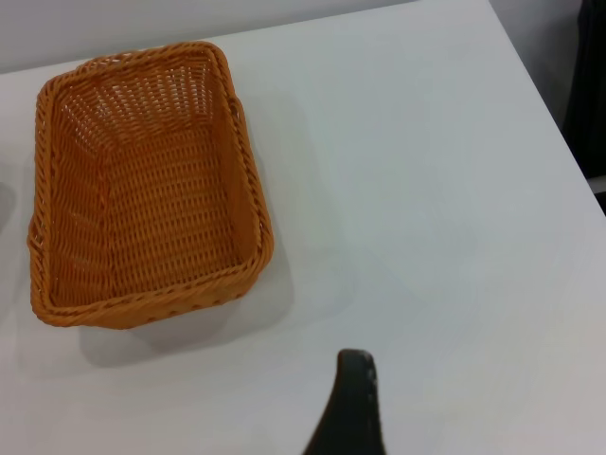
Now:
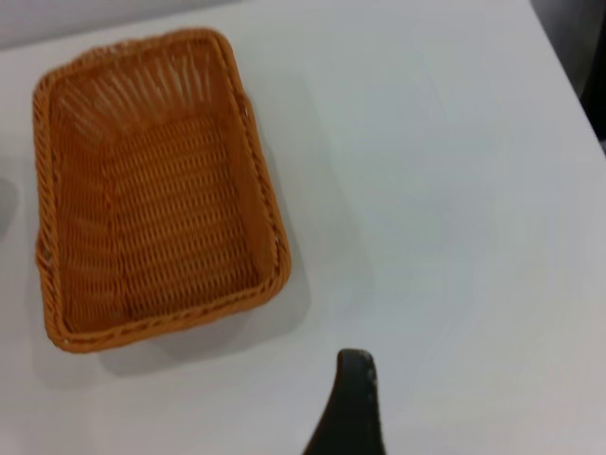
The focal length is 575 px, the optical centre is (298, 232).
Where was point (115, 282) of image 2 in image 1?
[103, 274]
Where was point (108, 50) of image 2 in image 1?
[110, 60]
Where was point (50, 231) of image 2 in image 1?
[44, 217]
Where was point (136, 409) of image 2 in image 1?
[116, 397]
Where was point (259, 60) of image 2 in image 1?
[254, 80]
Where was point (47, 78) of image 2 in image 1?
[52, 83]
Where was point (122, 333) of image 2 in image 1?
[106, 307]
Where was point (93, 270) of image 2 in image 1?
[82, 260]
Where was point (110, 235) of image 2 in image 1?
[101, 232]
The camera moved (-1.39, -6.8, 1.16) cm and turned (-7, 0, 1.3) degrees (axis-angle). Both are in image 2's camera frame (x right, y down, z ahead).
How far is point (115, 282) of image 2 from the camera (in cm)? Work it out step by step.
Match in image 1: (103, 274)
Lens distortion: small
Without the rotation = (103, 274) rotated by (7, 0, -1.3) degrees = (104, 208)
Parallax in y = 208 - 282 = -74 px
Pixels from centre = 208 - 232 = -24 px
Depth = (focal length * move down - pixels from centre * move ahead) / parallax = (575 * (-6.8) - (-24) * 1.16) / (-74) = (-3910 - (-27.84)) / (-74) = -3882.16 / (-74) = 52.5 cm
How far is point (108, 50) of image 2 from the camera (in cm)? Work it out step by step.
Match in image 1: (110, 60)
Lens distortion: small
Without the rotation = (110, 60) rotated by (7, 0, -1.3) degrees = (97, -15)
Parallax in y = -15 - 50 = -65 px
Pixels from centre = -15 - 232 = -247 px
Depth = (focal length * move down - pixels from centre * move ahead) / parallax = (575 * (-6.8) - (-247) * 1.16) / (-65) = (-3910 - (-286.52)) / (-65) = -3623.48 / (-65) = 55.7 cm
